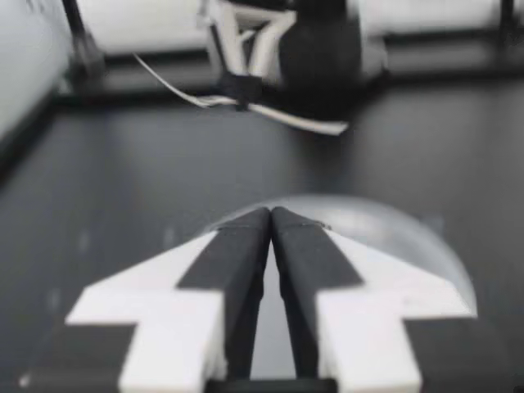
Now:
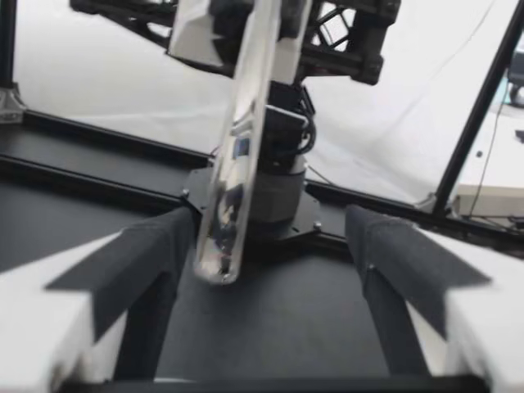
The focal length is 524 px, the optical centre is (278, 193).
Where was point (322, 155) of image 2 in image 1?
[377, 11]
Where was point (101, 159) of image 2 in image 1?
[178, 72]
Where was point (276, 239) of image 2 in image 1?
[347, 84]
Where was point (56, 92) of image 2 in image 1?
[123, 34]
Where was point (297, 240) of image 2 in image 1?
[368, 81]
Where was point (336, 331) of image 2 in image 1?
[420, 139]
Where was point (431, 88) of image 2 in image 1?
out of view
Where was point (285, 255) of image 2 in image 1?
[360, 97]
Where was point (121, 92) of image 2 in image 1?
[177, 16]
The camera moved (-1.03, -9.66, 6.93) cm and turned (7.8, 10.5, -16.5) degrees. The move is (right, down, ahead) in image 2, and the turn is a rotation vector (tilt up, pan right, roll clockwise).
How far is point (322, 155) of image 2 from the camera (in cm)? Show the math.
Match in image 1: (377, 11)
Lens distortion: small
Corrected for the turn = (377, 11) rotated by (-7.8, -10.5, 16.5) degrees = (314, 110)
Shift in y = 110 - 155 = -45 px
Pixels from centre = 110 - 193 = -83 px
Depth = (focal length * move down - pixels from centre * move ahead) / shift = (524 * (-9.66) - (-83) * 6.93) / (-45) = (-5061.84 - (-575.19)) / (-45) = -4486.65 / (-45) = 99.7 cm
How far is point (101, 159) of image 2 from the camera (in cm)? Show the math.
Match in image 1: (178, 72)
Lens distortion: small
Corrected for the turn = (178, 72) rotated by (-7.8, -10.5, 16.5) degrees = (109, 103)
Shift in y = 103 - 159 = -56 px
Pixels from centre = 103 - 193 = -90 px
Depth = (focal length * move down - pixels from centre * move ahead) / shift = (524 * (-9.66) - (-90) * 6.93) / (-56) = (-5061.84 - (-623.7)) / (-56) = -4438.14 / (-56) = 79.3 cm
